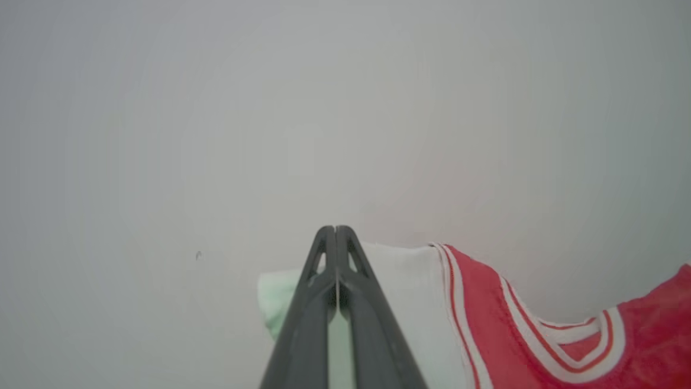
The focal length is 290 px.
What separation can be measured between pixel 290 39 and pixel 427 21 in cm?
13.4

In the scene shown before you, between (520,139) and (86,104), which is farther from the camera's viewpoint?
(520,139)

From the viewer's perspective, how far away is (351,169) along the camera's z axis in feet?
0.934

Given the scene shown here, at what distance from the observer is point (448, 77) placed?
0.286 metres

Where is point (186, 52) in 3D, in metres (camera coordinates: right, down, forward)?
(-0.145, -0.129, 0.252)

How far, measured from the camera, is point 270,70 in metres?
0.265

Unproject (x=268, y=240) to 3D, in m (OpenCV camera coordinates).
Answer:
(-0.076, 0.045, 0.279)

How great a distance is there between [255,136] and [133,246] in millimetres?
153

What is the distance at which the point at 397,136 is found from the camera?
28.8cm

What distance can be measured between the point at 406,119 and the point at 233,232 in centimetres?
20.2

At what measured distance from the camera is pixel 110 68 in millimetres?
243

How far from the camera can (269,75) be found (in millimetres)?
266

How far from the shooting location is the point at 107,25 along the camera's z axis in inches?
9.40

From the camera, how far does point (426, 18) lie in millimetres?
278

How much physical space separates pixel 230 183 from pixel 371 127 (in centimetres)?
14.5

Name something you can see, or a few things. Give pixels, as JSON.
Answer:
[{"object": "garment", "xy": [657, 353]}]
